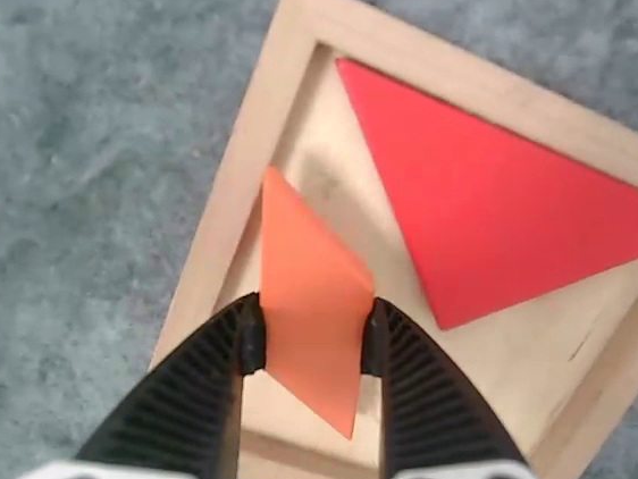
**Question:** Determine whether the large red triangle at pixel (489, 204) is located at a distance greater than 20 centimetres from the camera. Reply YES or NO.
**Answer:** NO.

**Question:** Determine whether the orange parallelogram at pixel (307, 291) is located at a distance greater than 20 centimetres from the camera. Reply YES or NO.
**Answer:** NO.

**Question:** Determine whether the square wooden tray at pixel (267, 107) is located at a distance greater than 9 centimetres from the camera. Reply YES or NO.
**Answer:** YES.

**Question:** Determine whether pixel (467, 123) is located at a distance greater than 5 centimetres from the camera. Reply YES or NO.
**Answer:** YES.

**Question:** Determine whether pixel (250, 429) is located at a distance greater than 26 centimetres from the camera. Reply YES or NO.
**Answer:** NO.

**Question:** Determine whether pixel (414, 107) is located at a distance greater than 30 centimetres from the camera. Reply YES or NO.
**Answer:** NO.

